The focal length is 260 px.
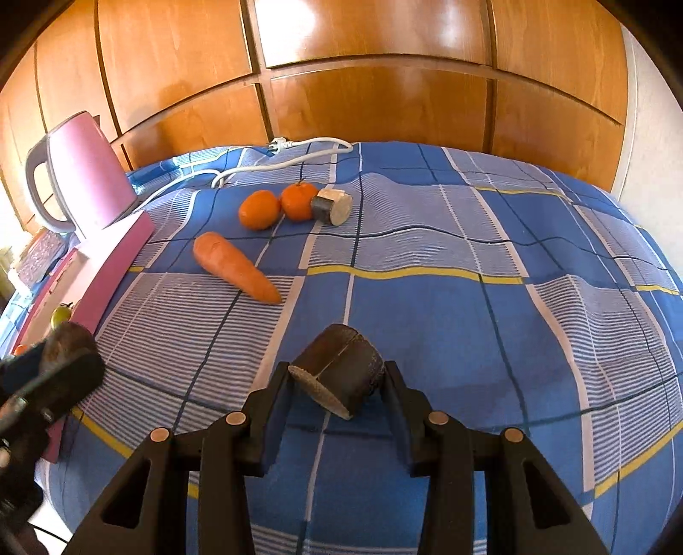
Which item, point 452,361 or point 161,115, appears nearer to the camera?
point 452,361

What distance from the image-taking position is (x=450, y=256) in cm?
18.0

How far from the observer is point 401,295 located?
0.160 metres

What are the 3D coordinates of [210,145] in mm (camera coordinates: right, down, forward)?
(-241, -294, 404)

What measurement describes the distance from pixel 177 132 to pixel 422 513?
62.1cm

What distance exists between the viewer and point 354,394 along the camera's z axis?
0.094 metres

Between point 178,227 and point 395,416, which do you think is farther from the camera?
point 178,227

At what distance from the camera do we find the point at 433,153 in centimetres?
32.3

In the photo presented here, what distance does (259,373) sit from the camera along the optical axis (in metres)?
0.131

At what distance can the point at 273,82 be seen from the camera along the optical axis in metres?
0.319

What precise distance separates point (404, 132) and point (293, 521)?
0.484 m

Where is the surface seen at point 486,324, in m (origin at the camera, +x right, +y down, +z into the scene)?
(0.089, 0.016, 0.137)

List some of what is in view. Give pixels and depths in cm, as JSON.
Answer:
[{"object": "carrot", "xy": [235, 273], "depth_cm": 16.6}]

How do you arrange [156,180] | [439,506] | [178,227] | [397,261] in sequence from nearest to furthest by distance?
[439,506] → [397,261] → [178,227] → [156,180]

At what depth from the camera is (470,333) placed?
0.443 feet

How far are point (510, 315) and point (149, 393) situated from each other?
0.228 meters

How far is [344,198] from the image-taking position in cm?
21.4

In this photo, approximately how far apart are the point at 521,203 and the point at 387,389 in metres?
0.266
